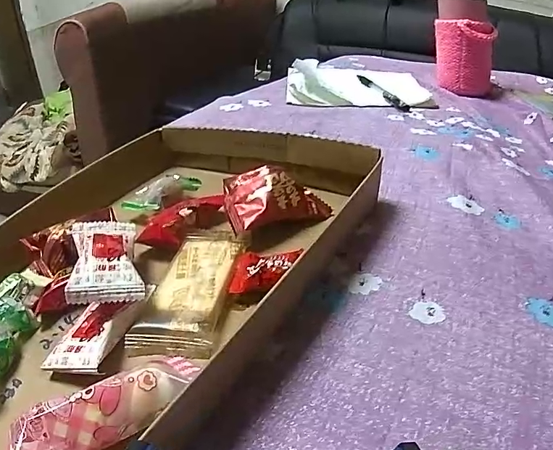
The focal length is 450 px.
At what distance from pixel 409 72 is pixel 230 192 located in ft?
1.661

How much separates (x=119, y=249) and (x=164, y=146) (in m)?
0.193

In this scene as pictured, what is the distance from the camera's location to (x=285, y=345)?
0.676 feet

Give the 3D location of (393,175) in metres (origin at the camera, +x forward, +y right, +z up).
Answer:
(0.353, 0.094, 0.043)

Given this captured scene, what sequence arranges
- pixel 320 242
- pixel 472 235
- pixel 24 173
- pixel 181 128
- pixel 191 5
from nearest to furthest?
pixel 320 242
pixel 472 235
pixel 181 128
pixel 191 5
pixel 24 173

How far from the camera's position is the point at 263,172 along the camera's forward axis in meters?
0.282

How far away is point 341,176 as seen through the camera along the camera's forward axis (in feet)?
1.047

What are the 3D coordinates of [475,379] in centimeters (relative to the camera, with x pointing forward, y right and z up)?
(17.8, 9.1, -6.6)

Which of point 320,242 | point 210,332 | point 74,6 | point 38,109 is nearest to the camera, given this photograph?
point 210,332

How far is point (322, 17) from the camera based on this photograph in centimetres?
157.6

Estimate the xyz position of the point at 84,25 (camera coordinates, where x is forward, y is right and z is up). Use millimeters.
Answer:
(1163, -557, 631)

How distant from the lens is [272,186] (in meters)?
0.276

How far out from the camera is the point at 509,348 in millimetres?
192

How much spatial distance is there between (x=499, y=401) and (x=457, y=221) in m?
0.148

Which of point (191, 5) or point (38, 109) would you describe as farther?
point (38, 109)

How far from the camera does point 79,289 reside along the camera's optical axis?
195 mm

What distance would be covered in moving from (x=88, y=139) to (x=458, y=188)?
135.8cm

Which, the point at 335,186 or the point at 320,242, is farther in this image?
the point at 335,186

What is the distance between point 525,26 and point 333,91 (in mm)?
1149

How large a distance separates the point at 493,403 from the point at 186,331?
14.5 centimetres

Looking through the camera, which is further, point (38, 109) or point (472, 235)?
point (38, 109)

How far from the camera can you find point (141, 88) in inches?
55.46

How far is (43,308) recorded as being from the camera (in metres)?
0.223
